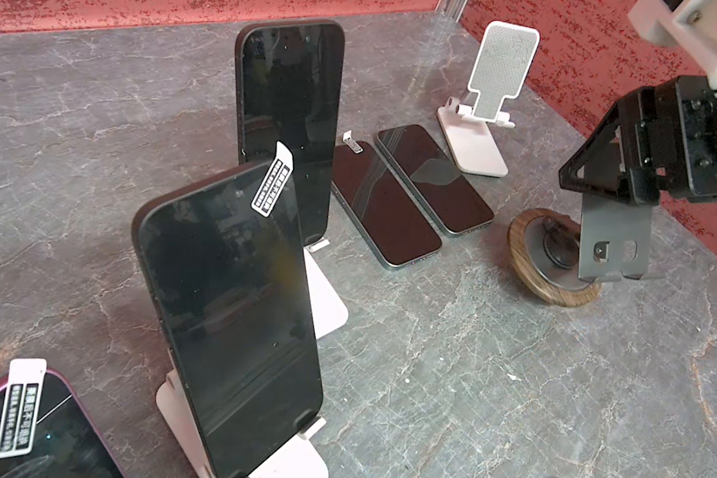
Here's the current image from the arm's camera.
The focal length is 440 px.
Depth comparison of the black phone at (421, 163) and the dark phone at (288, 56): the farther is the black phone.
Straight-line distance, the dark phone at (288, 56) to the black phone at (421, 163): 27.0cm.
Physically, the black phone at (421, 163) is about 14.6cm in length.
